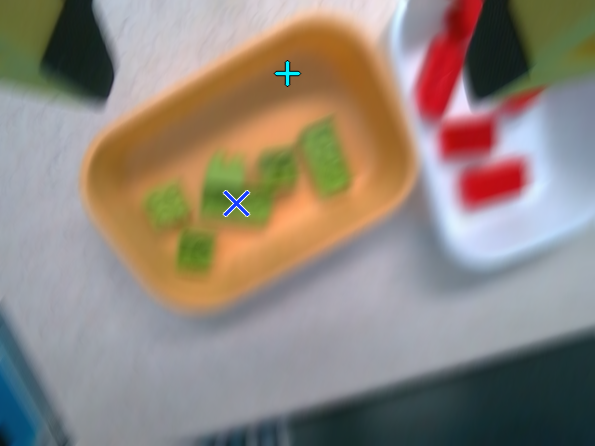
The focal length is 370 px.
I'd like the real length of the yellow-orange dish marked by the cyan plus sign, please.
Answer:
around 0.244 m
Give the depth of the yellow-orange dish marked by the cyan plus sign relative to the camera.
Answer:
around 0.317 m
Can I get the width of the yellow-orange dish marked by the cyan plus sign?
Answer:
around 0.164 m
